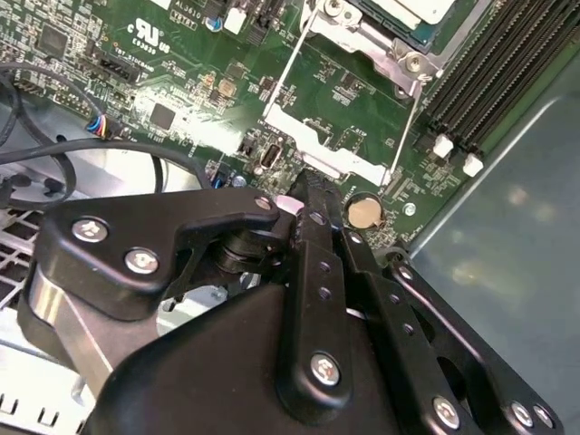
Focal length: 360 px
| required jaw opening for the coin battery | 0.021 meters |
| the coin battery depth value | 0.208 meters |
